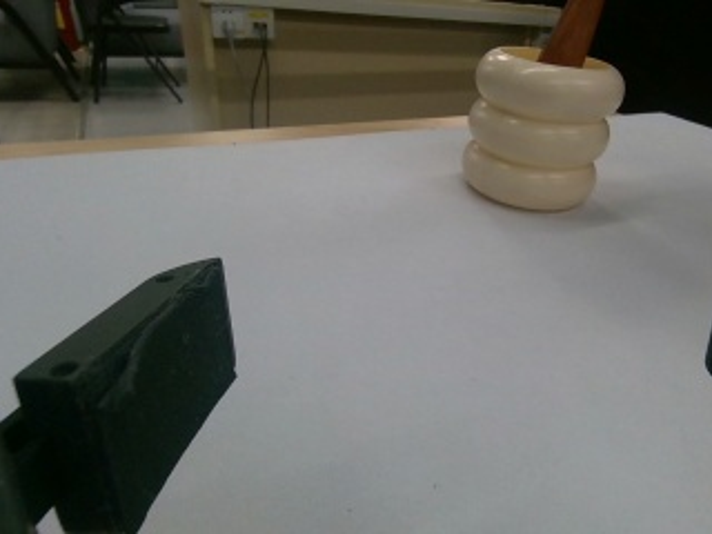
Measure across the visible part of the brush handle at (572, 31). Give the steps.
Physical size ≈ 2.4 cm
Endpoints: (557, 26), (591, 37)
Apparent size = √((591 - 557)² + (37 - 26)²) = 36 px
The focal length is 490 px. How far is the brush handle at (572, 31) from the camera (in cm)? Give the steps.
Distance = focal length · physical size / apparent size = 490 · 2.4 / 36 = 32.7 cm
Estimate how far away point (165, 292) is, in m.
0.08
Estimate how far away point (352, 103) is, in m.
1.65
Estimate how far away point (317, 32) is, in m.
1.49
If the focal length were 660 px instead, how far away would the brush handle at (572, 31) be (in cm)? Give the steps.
Distance = focal length · physical size / apparent size = 660 · 2.4 / 36 = 44.0 cm
